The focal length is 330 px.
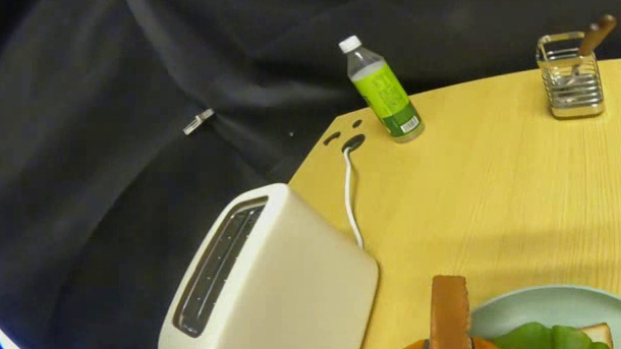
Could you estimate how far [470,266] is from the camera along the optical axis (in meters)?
0.28

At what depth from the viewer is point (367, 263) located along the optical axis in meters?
0.32

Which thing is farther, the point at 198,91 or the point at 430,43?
the point at 198,91

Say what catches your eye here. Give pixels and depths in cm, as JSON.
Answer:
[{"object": "toaster", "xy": [272, 303], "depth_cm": 23.3}]

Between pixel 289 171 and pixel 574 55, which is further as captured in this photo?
pixel 289 171

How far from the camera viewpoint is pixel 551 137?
329 mm

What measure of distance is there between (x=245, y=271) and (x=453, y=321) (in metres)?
0.16

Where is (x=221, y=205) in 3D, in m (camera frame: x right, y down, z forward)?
(-0.266, 0.090, 0.952)

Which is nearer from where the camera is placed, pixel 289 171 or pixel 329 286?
pixel 329 286

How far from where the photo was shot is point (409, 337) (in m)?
0.26

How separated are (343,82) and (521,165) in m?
0.54

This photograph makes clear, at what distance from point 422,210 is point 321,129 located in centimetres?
60.7

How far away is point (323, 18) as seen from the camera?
0.67 metres

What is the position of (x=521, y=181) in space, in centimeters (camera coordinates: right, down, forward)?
(22.8, 0.5, 31.2)

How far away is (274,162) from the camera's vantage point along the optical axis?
1.06m

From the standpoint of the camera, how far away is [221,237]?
1.012 feet

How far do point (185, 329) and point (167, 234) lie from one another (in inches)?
26.16

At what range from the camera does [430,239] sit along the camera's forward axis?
33.9 centimetres
